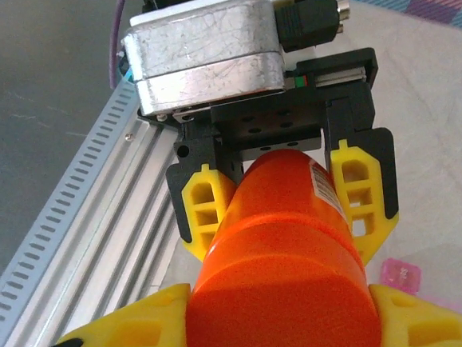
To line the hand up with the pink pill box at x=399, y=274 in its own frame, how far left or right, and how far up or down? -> 6.3 inches right, then 6.4 inches down
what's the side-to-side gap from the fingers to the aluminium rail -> 7.8 inches left
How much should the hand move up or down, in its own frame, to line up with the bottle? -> 1.1 inches up
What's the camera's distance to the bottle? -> 2.7 inches
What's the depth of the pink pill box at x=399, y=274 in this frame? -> 13.4 inches
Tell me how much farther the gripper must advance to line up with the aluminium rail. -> 10.2 inches
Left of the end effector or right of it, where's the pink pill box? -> Right
